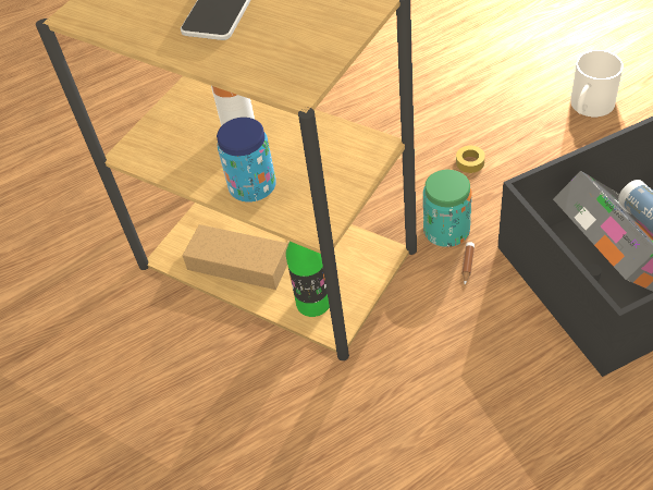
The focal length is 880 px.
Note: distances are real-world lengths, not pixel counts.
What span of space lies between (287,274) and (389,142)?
1.080ft

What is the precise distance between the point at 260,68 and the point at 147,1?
0.224 meters

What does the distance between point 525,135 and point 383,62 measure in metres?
0.365

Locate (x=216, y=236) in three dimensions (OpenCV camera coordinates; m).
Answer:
(-0.195, -0.014, 1.568)

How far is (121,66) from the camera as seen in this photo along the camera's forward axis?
1974mm

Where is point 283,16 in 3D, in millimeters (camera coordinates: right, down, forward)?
(-56, -297, 1152)

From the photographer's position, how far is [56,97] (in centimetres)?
192.9

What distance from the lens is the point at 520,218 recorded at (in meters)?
1.423

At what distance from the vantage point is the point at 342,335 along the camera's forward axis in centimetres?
138.8

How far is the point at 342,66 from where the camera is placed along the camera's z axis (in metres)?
1.079

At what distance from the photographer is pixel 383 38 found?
1951mm

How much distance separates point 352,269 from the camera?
1.549 m

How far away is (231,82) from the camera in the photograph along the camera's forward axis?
108.0 centimetres

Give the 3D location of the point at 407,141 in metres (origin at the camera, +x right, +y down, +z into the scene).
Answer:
(0.124, -0.159, 1.349)

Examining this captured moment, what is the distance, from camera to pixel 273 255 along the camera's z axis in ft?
5.018
